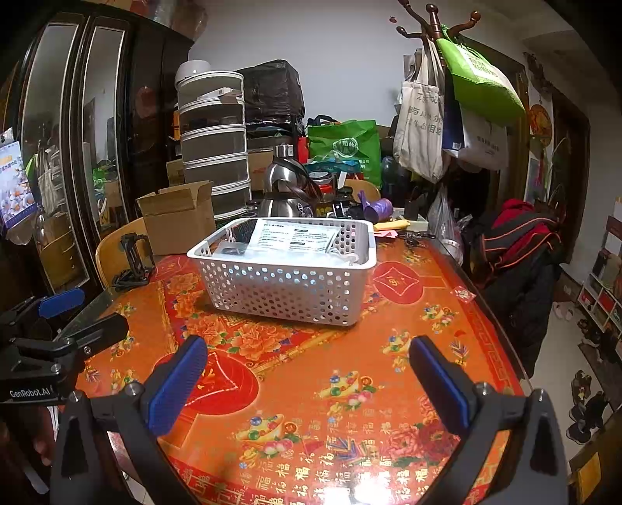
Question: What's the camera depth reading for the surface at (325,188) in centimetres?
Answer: about 72.2 cm

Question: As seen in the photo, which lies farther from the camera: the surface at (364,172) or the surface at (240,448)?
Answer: the surface at (364,172)

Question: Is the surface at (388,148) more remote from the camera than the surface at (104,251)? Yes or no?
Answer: yes

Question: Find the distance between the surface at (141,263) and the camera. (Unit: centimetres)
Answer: about 54.2 cm

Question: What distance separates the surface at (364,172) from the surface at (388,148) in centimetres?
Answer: about 22.8 cm

